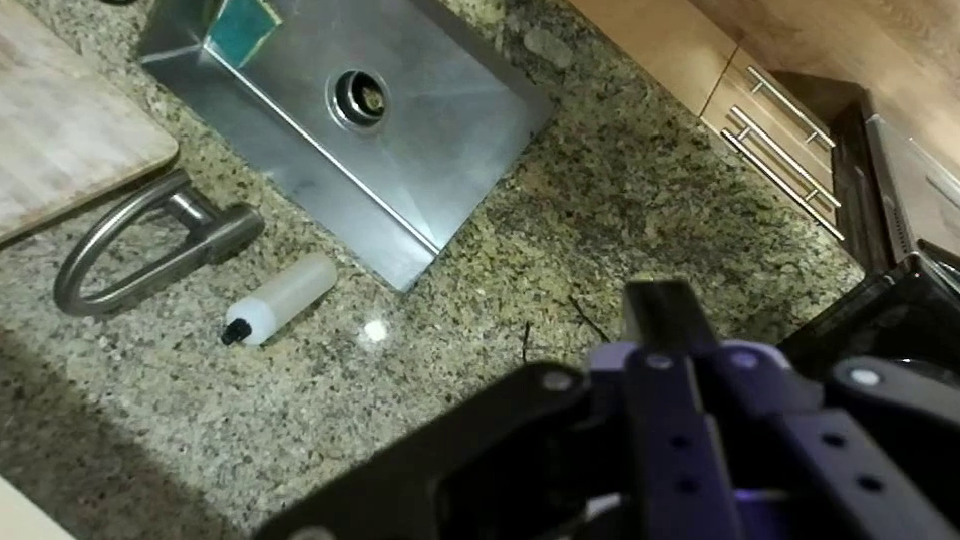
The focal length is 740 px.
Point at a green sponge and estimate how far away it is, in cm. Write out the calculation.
Pixel: (248, 20)
Endpoints: (223, 10), (262, 43)
Size in pixels = √((262 - 223)² + (43 - 10)²) = 51 px
Real size ≈ 7.6 cm
Depth = focal length · real size / size in pixels = 740 · 7.6 / 51 = 110.3 cm
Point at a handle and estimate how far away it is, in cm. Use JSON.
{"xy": [733, 139], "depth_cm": 90.0}
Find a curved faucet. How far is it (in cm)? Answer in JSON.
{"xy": [221, 229], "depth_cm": 104.7}
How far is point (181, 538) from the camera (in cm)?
81.3
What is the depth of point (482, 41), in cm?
87.0
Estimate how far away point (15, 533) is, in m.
0.482
